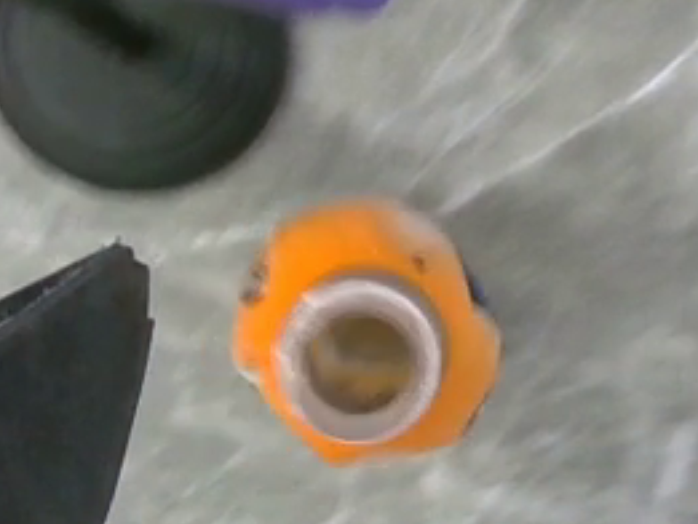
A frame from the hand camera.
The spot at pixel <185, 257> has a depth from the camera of 41.7 cm.
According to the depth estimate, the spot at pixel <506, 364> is 41.1 cm from the camera.
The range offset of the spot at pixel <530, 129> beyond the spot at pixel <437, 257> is 17.3 cm.
